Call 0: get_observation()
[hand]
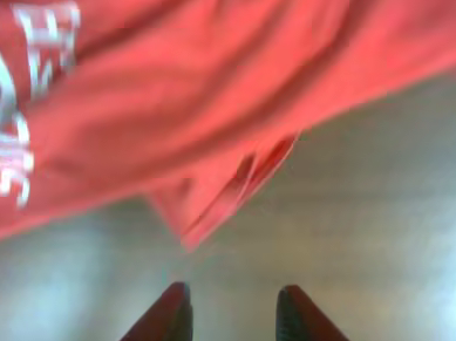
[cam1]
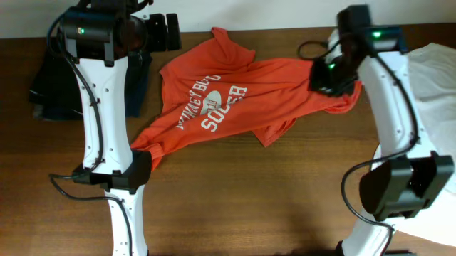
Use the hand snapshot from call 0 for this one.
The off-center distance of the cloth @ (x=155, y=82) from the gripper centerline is 6.2cm to the left.
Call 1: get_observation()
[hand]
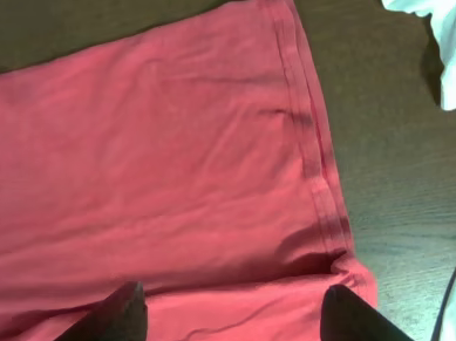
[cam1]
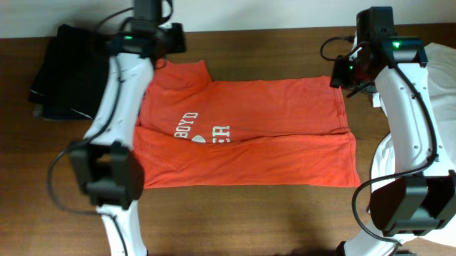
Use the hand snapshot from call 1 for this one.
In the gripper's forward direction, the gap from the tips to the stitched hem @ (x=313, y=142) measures 20.2cm.
